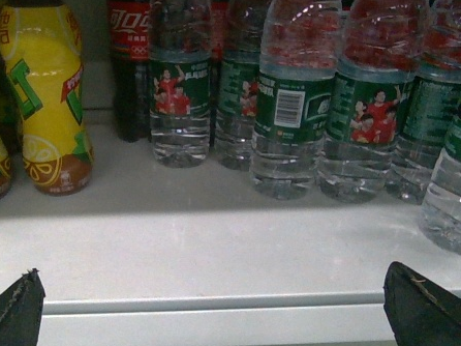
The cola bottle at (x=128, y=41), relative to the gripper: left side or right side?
I'm going with left.

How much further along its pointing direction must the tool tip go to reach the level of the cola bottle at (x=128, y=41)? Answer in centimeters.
The cola bottle at (x=128, y=41): 38.4 centimeters.

